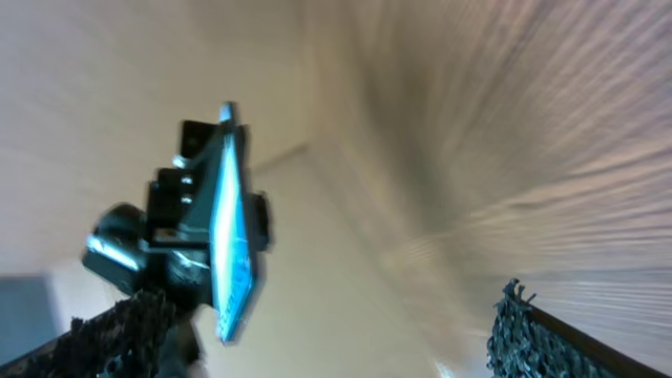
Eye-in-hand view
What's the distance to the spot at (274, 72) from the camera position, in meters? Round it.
0.62m
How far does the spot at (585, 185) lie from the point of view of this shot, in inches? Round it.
9in
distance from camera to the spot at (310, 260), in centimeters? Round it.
88cm
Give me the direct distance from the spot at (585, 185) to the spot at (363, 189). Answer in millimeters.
462mm
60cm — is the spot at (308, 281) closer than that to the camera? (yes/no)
No
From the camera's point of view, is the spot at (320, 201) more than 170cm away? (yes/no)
No
